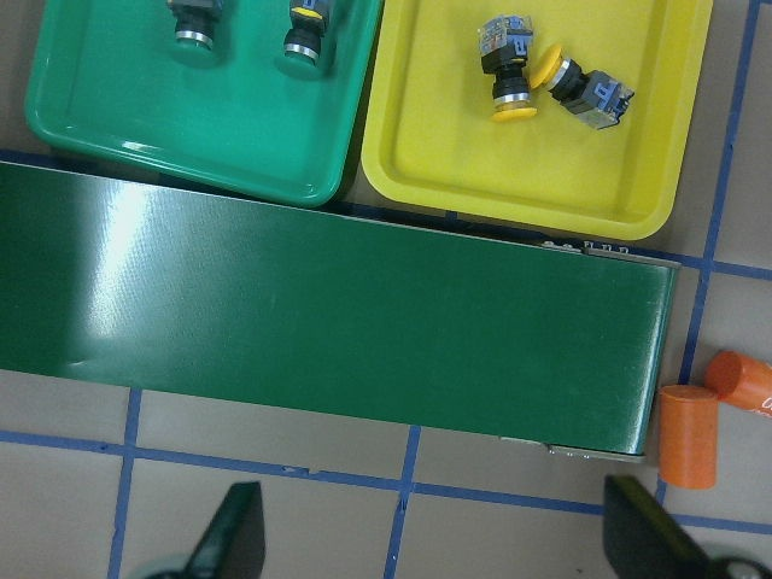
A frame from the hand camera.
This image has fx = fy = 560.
Prompt: Is the green tray at (253, 121) left or right of the gripper, and by how much?
A: right 126 mm
B: left 126 mm
Response: B

Prompt: distance from fingertips to the orange cylinder at (688, 407)?
A: 400 mm
B: 623 mm
Response: A

Prompt: Give me the depth of the green tray at (253, 121).
A: 276 mm
B: 805 mm
C: 1375 mm
D: 471 mm
Response: D

Prompt: Compute the up-down displacement of the green tray at (253, 121) from the gripper's pointing axis in the gripper's own frame.
A: up 164 mm
B: down 164 mm
Response: A

